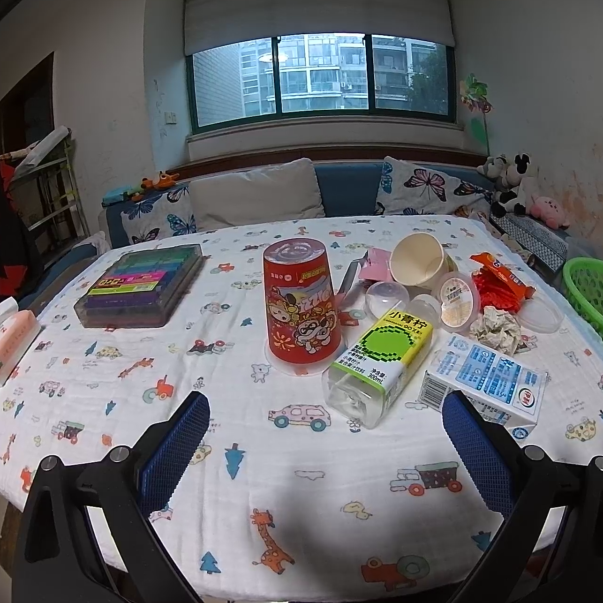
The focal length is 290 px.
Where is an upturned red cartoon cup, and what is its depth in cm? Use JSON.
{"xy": [304, 306], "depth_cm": 24.9}
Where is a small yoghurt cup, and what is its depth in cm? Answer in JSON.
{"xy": [457, 298], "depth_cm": 30.6}
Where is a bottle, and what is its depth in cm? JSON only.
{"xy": [381, 363], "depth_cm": 22.9}
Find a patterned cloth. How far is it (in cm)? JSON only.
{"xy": [89, 367], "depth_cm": 28.9}
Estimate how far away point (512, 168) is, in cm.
109.9
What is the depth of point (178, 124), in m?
1.493
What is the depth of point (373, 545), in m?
0.146
